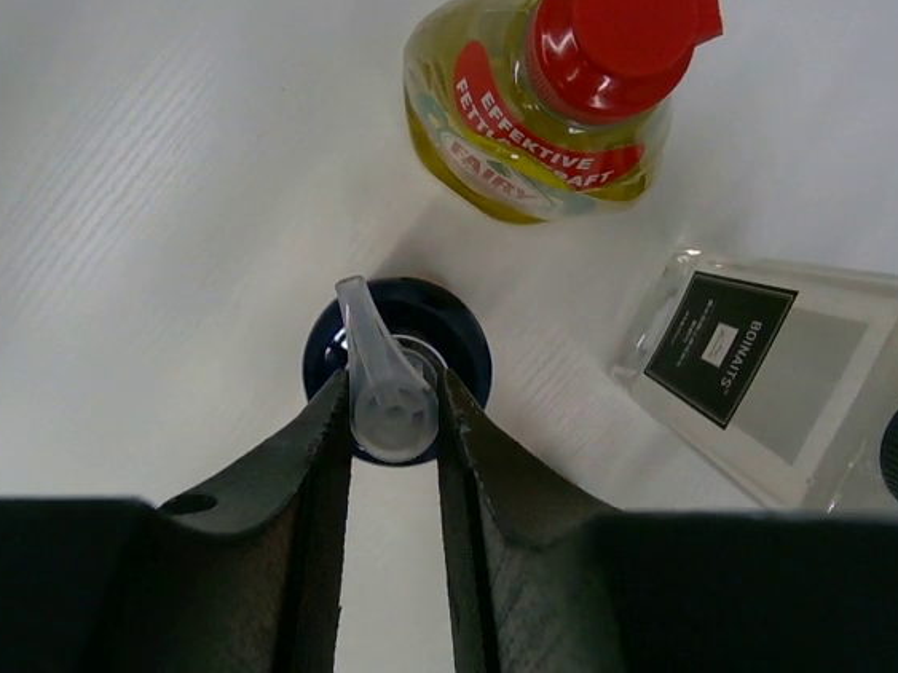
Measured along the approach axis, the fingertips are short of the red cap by 2.0cm.
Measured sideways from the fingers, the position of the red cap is 3.8cm to the right.
